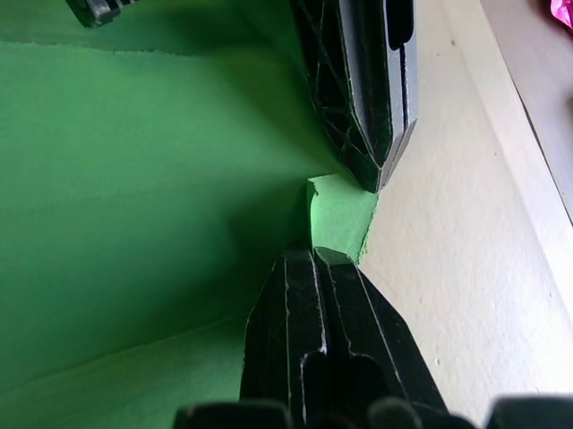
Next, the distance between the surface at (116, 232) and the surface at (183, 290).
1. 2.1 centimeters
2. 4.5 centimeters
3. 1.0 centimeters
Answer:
1. 2.1 centimeters
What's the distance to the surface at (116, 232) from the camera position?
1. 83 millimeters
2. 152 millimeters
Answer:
1. 83 millimeters
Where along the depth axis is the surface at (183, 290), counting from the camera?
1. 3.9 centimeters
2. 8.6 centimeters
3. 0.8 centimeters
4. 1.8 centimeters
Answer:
2. 8.6 centimeters
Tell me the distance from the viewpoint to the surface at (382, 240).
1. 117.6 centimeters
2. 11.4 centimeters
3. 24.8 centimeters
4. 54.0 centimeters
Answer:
2. 11.4 centimeters
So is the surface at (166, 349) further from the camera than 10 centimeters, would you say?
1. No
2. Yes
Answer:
1. No
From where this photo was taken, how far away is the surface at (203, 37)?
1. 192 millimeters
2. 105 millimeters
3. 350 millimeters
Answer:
2. 105 millimeters
